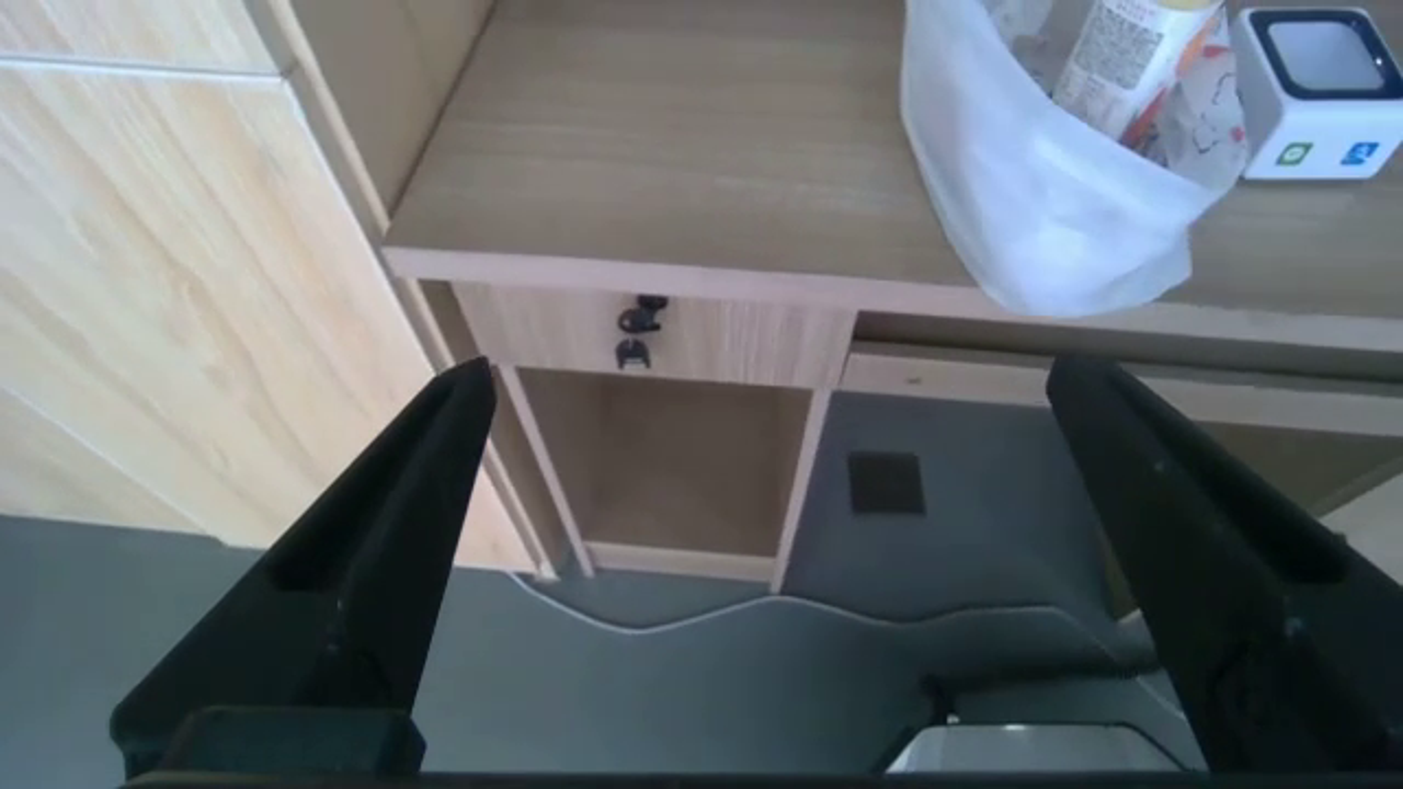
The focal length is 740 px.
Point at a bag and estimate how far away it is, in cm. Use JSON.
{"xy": [1068, 215], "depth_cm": 38.5}
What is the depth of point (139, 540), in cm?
116.8
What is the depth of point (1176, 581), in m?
0.098
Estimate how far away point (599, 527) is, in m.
1.014
